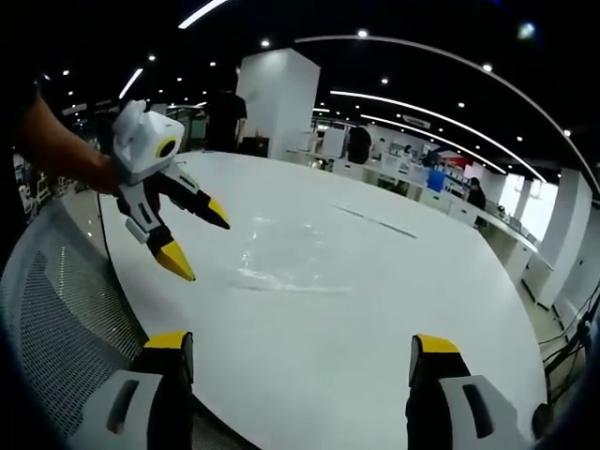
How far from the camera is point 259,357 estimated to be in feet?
0.576

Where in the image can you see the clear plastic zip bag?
(282, 256)

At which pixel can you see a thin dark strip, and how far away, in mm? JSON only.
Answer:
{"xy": [397, 230], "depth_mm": 557}

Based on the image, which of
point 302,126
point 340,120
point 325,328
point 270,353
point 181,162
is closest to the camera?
point 270,353

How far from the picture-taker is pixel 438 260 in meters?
0.429

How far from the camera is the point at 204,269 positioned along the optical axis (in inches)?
10.95

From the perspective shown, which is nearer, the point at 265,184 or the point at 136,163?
the point at 136,163

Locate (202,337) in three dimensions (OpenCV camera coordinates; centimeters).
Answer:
(-10.7, 10.8, 18.0)

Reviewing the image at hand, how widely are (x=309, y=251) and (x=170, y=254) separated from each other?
257mm

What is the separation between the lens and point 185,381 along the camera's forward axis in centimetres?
6.1

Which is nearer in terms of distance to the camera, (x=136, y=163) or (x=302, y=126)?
(x=136, y=163)

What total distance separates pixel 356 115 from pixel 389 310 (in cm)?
541.3

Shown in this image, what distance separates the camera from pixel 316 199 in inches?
26.56

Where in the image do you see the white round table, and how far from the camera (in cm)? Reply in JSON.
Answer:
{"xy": [375, 310], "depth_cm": 25.9}

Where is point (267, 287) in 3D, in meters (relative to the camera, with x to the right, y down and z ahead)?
(-0.045, 0.068, 0.273)

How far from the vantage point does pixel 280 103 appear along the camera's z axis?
6.974 ft

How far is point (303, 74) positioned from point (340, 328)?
3053 millimetres

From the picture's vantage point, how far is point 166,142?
5.79 inches

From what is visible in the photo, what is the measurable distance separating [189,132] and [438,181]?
5468 mm

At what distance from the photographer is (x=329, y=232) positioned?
0.463 m
